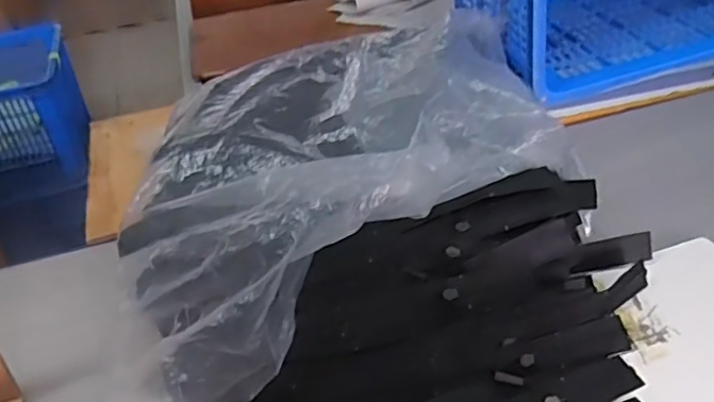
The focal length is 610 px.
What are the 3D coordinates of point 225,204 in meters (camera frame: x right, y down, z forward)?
(-0.111, 0.003, 0.510)

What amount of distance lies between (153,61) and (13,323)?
7.065 ft

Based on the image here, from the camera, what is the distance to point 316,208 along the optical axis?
43.9 cm

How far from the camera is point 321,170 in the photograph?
0.46 meters

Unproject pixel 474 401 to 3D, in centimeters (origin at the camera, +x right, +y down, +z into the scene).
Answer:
(9.4, 16.2, 50.3)

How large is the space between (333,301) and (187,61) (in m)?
0.69

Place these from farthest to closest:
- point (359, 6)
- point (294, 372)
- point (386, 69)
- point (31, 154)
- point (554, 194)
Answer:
point (31, 154), point (359, 6), point (386, 69), point (554, 194), point (294, 372)

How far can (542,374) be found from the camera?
1.704 ft

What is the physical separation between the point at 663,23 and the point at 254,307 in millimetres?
829

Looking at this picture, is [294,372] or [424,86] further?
[424,86]

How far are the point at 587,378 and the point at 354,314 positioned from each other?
20.1 cm

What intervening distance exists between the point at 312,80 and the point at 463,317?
12.51 inches

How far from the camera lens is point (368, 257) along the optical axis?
57.2 centimetres

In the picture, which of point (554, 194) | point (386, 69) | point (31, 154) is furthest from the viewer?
point (31, 154)

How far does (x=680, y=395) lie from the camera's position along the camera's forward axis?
67.9cm

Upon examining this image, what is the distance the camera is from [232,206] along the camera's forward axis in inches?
19.79

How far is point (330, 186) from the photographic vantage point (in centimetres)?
44.5

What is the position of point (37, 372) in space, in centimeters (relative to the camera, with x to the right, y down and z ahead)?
(-33.0, 17.8, 62.3)

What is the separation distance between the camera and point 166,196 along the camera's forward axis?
58.6 cm

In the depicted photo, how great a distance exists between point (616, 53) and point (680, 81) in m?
0.09

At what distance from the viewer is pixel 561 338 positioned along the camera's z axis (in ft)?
1.76

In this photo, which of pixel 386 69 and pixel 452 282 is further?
pixel 386 69

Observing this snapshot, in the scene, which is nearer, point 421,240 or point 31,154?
point 421,240
